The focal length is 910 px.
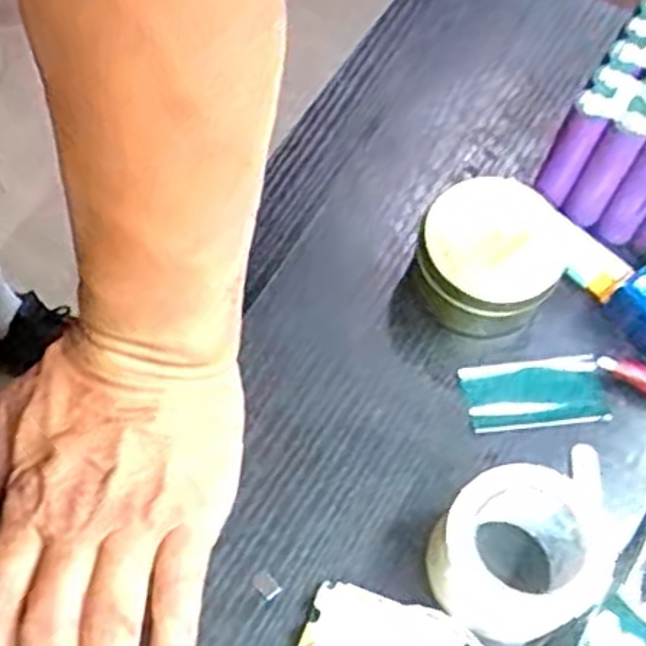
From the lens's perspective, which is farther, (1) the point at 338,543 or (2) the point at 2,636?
(1) the point at 338,543

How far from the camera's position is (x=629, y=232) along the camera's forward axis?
0.478m

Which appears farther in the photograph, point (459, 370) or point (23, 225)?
point (23, 225)

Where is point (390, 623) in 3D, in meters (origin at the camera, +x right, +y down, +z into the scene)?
(0.027, 0.119, 0.357)

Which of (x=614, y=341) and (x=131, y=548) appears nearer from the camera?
(x=131, y=548)

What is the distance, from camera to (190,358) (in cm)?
36.6

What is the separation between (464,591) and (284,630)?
0.074m

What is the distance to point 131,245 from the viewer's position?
317mm

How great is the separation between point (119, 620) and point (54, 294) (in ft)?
3.769

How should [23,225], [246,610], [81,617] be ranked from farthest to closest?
[23,225] → [246,610] → [81,617]

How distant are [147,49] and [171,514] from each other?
178 mm

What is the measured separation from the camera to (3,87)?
1.378m

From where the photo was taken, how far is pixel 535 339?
447 millimetres

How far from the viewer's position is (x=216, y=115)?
296mm

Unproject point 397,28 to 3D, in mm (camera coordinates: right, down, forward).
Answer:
(42, -174, 570)

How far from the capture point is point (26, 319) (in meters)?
1.117

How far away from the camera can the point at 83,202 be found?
31.6 centimetres

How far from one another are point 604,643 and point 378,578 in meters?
0.091

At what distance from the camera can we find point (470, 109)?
53.0cm

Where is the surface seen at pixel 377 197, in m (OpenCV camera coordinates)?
(0.027, -0.064, 0.488)

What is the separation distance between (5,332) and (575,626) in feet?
3.024

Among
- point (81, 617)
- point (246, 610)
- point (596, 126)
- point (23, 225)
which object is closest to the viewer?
point (81, 617)

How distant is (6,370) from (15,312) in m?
0.100
